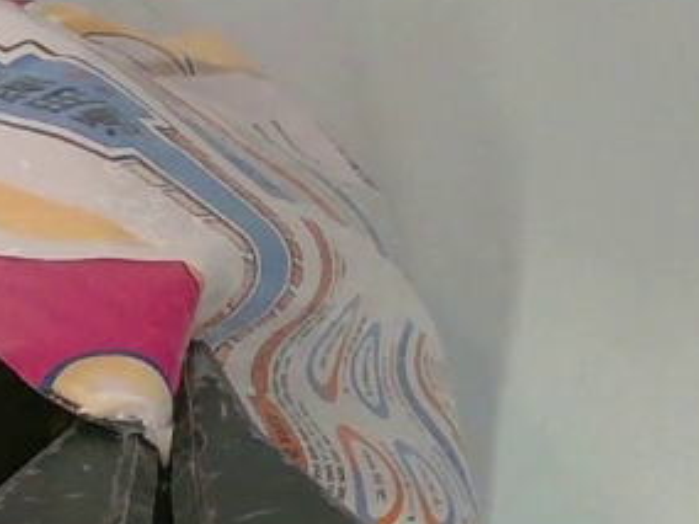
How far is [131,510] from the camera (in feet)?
0.280

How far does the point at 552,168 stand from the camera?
49.4cm

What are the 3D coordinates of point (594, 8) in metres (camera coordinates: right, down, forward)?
(0.114, -0.122, 0.533)

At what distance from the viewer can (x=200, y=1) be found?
520mm

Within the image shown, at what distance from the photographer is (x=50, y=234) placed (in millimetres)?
134

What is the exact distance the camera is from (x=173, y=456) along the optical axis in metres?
0.100

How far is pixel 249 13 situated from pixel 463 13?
0.103 meters

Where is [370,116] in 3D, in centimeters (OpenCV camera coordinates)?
(0.7, -6.7, 49.9)

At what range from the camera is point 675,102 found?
0.514 m

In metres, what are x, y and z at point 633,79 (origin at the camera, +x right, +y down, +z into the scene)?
(0.128, -0.085, 0.517)

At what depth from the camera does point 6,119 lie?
14.2cm

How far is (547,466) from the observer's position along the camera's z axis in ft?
1.440

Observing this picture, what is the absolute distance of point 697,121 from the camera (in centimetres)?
51.0
